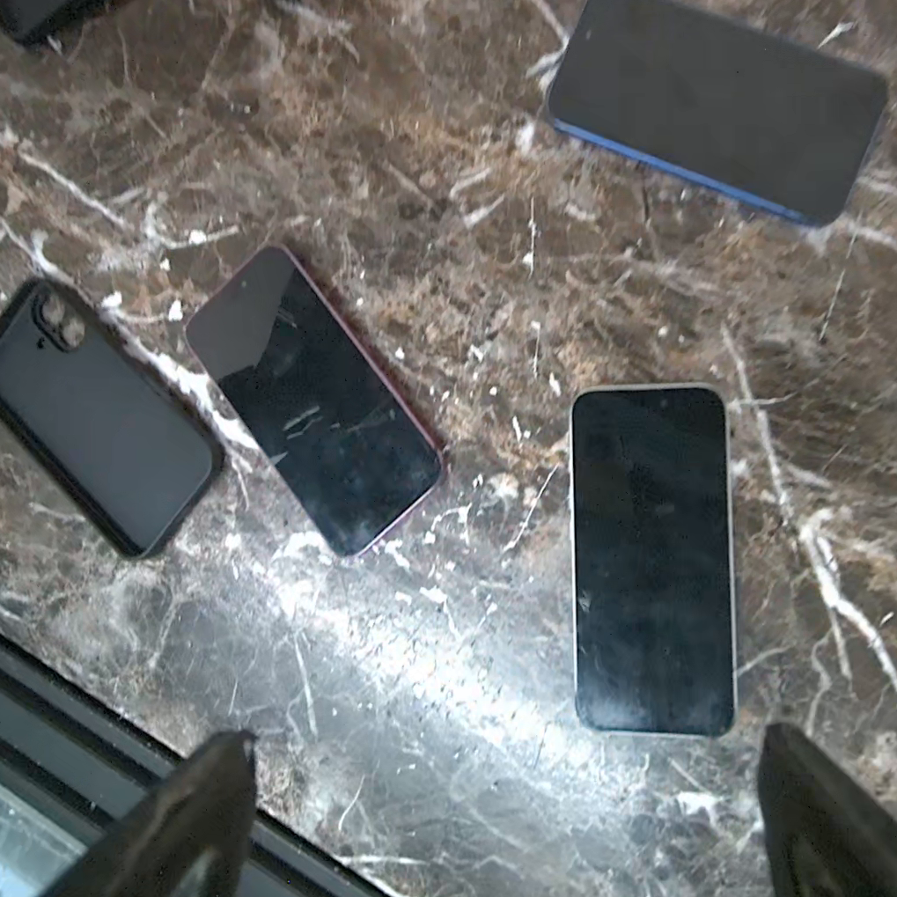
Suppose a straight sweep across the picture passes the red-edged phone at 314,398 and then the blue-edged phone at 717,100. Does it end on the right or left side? right
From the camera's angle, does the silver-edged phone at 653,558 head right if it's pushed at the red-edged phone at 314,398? no
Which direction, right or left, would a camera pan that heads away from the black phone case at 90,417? right
